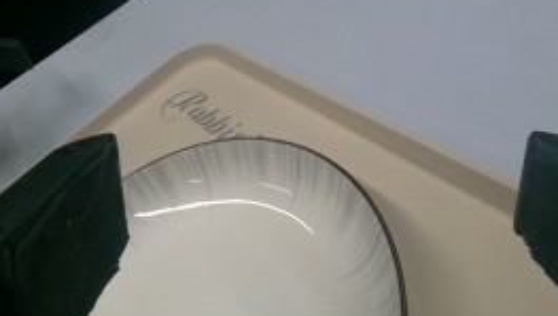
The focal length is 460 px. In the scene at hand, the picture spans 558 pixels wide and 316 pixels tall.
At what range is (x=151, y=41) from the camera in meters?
0.411

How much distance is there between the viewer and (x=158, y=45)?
40.2cm

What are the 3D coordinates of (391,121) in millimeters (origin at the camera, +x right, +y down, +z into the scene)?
(60, -20, 248)

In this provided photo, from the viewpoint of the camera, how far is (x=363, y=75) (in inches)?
11.02

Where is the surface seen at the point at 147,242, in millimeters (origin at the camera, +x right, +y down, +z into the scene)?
(-71, 46, 254)

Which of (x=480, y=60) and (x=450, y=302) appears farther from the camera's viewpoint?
(x=480, y=60)

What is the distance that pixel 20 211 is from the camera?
0.066 meters

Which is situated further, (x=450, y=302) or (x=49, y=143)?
(x=49, y=143)

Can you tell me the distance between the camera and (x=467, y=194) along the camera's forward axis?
0.201 metres

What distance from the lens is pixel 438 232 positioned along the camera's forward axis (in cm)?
19.6

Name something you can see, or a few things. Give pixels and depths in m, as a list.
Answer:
- plate [253, 285]: 0.213 m

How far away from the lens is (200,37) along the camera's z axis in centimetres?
38.4

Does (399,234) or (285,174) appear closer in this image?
(399,234)

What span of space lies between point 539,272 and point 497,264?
14 millimetres

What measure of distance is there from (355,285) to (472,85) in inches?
4.95

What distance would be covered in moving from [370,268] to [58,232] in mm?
151

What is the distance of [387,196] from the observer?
8.51 inches

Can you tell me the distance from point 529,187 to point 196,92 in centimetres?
27.0
